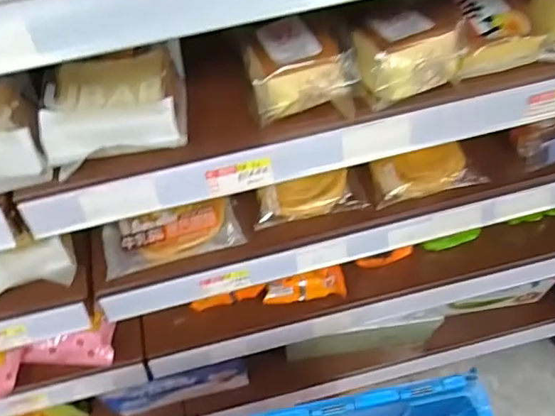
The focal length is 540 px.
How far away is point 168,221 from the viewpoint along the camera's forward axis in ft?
2.360

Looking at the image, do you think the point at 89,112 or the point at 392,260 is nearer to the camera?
the point at 89,112

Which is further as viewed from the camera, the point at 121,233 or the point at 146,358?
the point at 146,358

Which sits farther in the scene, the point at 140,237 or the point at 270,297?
the point at 270,297

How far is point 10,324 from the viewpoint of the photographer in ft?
2.288

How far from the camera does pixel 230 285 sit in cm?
72.8

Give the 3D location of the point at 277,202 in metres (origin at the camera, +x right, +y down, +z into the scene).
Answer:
(0.000, -0.007, 0.719)

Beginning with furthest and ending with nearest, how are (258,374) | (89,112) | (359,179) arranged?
(258,374)
(359,179)
(89,112)

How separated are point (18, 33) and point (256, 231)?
42.2cm

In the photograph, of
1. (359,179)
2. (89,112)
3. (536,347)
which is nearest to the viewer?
(89,112)

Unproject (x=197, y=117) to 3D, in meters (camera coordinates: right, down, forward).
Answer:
(-0.081, -0.091, 0.549)

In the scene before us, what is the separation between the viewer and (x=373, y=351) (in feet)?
4.039

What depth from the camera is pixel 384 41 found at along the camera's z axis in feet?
1.645

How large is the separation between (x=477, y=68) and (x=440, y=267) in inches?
21.65

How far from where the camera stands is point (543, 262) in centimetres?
107.9

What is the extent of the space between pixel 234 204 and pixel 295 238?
0.096m

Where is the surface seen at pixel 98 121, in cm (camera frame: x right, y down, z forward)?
(-16.3, -7.9, 49.9)

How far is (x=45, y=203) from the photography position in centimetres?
51.4

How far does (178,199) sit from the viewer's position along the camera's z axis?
0.538 m

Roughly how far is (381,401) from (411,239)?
259 mm

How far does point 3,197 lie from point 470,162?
598mm

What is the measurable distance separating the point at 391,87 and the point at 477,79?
9.8cm

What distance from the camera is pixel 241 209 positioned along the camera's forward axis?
2.423 feet
